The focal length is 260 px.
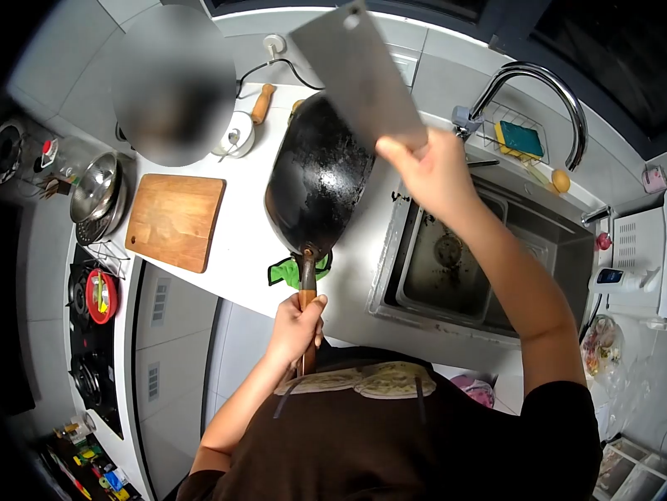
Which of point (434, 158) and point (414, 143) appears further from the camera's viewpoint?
point (414, 143)

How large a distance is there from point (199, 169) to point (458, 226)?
2.162ft

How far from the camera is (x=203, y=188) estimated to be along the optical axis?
0.595 m

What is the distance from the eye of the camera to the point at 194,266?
57.2cm

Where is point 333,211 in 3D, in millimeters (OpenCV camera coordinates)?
(-1, -47, 302)

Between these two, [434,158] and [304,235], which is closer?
[434,158]

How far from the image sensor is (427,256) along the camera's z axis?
0.671 m

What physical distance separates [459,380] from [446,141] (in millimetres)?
1367

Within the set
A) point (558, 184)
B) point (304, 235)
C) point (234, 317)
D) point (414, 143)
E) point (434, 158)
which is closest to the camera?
point (434, 158)

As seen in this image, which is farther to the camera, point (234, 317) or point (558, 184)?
point (234, 317)

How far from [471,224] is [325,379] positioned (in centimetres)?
21.7

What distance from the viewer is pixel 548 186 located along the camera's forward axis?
0.508 metres

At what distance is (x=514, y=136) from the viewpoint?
1.261ft

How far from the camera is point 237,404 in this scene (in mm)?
296

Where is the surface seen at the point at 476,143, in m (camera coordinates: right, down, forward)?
(0.376, -0.290, 0.564)

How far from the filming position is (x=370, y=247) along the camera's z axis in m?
0.557

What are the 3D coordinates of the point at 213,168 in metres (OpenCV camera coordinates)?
(-0.328, -0.218, 0.612)

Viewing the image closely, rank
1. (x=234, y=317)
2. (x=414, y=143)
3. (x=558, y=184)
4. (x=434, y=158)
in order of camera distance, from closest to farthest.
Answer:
(x=434, y=158)
(x=414, y=143)
(x=558, y=184)
(x=234, y=317)

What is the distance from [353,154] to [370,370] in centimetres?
24.0

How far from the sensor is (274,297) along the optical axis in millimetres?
565

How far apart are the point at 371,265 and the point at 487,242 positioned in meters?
0.337

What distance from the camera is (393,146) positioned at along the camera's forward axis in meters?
0.234

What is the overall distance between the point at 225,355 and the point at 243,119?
4.655ft
